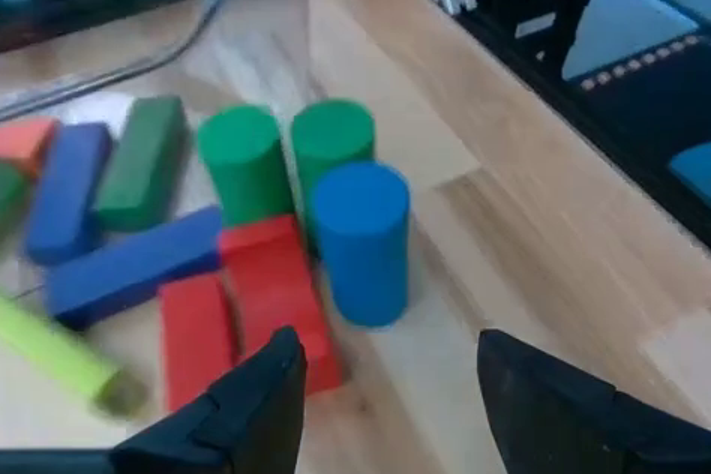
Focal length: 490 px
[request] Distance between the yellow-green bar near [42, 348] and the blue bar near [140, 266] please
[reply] 4.6 cm.
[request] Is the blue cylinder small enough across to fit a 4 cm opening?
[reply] Yes.
